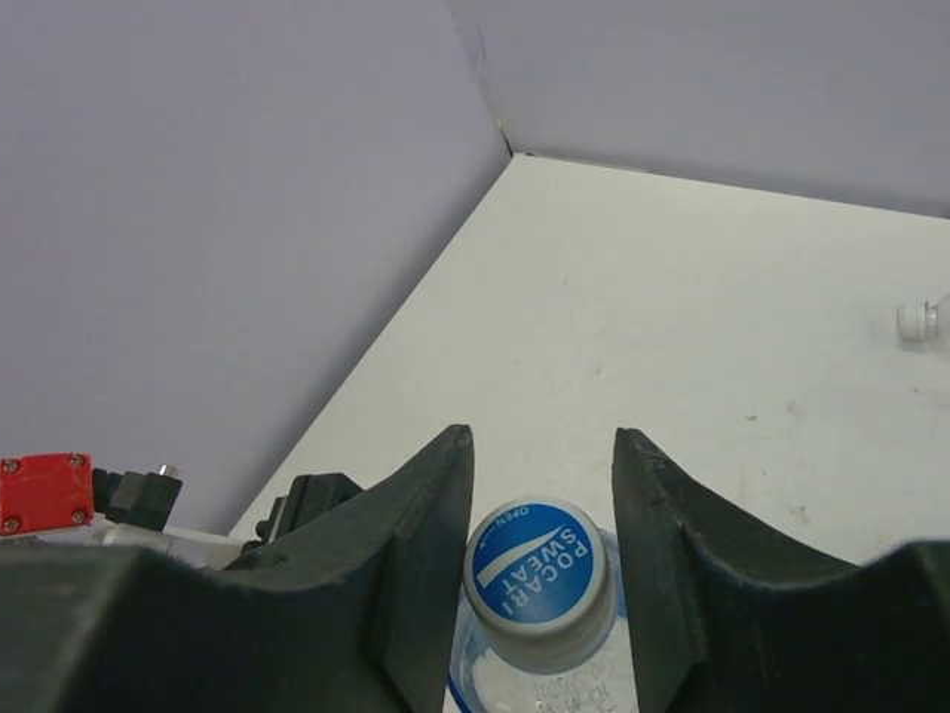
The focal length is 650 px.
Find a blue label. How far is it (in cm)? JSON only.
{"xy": [533, 548], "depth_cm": 13.2}
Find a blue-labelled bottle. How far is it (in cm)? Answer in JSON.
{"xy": [542, 657], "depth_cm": 12.5}
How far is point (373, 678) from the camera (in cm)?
6.7
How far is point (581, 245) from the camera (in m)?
0.771
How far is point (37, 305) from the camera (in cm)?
49.7
